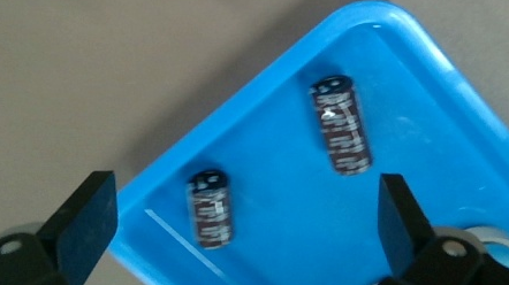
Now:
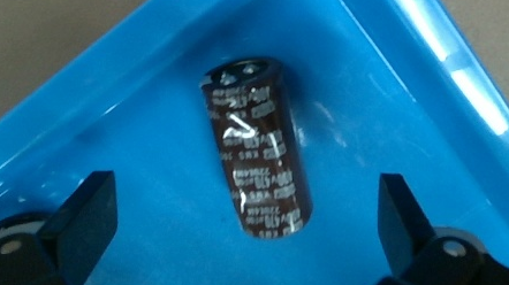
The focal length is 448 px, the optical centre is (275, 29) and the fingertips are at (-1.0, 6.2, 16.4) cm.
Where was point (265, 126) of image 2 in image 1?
[346, 113]
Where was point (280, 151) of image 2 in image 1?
[355, 126]
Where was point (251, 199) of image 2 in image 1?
[339, 153]
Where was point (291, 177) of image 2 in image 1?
[362, 140]
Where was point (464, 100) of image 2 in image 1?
[462, 102]
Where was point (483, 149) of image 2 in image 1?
[483, 138]
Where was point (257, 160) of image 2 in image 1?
[342, 131]
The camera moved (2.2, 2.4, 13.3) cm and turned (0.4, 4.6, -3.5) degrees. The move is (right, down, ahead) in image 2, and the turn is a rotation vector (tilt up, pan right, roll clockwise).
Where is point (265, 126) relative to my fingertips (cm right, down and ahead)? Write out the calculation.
Match in image 1: (346, 113)
Lens distortion: small
Without the rotation = (346, 113) rotated by (-0.4, -4.6, 3.5) degrees = (304, 119)
Disparity in x = 304 − 265 = 39 px
Pixels from centre = 304 − 275 = 29 px
Depth = (focal length × move right − pixels from centre × move ahead) / disparity = (448 × 2.2 − 29 × 13.3) / 39 = (985.6 − 385.7) / 39 = 599.9 / 39 = 15.4 cm
Right of the camera = (x − centre x) × depth / focal length = (265 − 275) × 15.4 / 448 = -0.3 cm
Down from the camera = (y − centre y) × depth / focal length = (126 − 29) × 15.4 / 448 = 3.3 cm
From the fingertips = (right, down, depth) − fingertips = (-0.3, 3.3, 15.4) − (-1.0, 6.2, 16.4) = (0.7, -2.9, -1.0) cm
Would closing now pinch that exact spot? no
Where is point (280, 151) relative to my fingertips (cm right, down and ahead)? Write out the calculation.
Match in image 1: (355, 126)
Lens distortion: small
Without the rotation = (355, 126) rotated by (-0.4, -4.6, 3.5) degrees = (312, 132)
Disparity in x = 312 − 280 = 32 px
Pixels from centre = 312 − 275 = 37 px
Depth = (focal length × move right − pixels from centre × move ahead) / disparity = (448 × 2.2 − 37 × 13.3) / 32 = (985.6 − 492.1) / 32 = 493.5 / 32 = 15.4 cm
Right of the camera = (x − centre x) × depth / focal length = (280 − 275) × 15.4 / 448 = 0.2 cm
Down from the camera = (y − centre y) × depth / focal length = (151 − 29) × 15.4 / 448 = 4.2 cm
From the fingertips = (right, down, depth) − fingertips = (0.2, 4.2, 15.4) − (-1.0, 6.2, 16.4) = (1.2, -2.0, -1.0) cm
Would closing now pinch that exact spot? no
